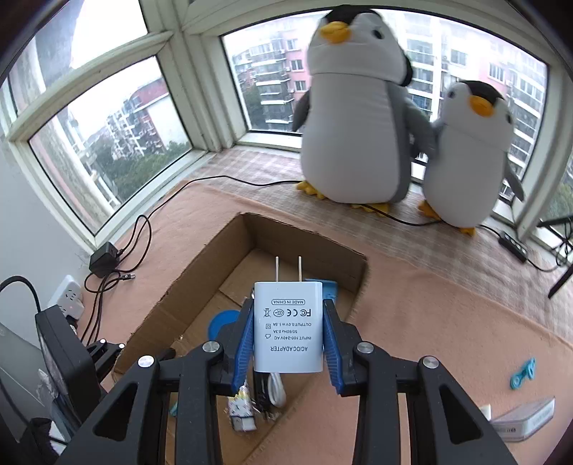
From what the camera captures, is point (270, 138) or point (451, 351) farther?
point (270, 138)

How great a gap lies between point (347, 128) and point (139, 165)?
0.485 metres

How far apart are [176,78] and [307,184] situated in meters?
0.427

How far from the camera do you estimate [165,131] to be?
1.467 feet

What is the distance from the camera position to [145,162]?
44.1cm

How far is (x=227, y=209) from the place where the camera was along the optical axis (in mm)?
375

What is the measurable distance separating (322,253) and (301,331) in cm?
14.1

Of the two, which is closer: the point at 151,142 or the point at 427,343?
the point at 427,343

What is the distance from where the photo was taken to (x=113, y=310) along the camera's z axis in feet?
0.926

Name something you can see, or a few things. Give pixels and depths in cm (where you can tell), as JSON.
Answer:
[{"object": "open box", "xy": [201, 283], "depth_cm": 24.6}, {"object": "clear case", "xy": [525, 420]}, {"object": "white adapter", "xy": [288, 327], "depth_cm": 9.4}]

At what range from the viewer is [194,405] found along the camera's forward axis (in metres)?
0.046

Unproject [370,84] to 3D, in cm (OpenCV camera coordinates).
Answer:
(9.3, -18.4, 18.5)

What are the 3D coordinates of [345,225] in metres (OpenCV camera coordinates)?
(0.083, -0.033, 0.310)

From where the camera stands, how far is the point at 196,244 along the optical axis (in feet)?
1.099

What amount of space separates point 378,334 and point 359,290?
0.054m

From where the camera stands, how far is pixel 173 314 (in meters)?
0.223

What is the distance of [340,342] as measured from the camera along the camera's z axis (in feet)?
0.254

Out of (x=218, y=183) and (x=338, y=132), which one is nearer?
(x=338, y=132)
